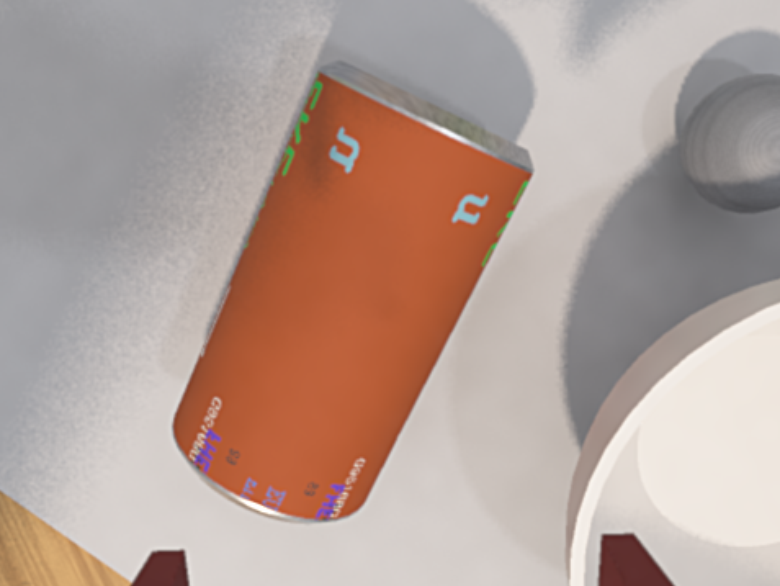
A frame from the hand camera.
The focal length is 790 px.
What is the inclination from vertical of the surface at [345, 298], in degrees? 90
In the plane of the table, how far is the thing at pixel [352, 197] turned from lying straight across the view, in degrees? 65
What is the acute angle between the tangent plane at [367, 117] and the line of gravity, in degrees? 63
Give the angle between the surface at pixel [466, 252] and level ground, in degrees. 46
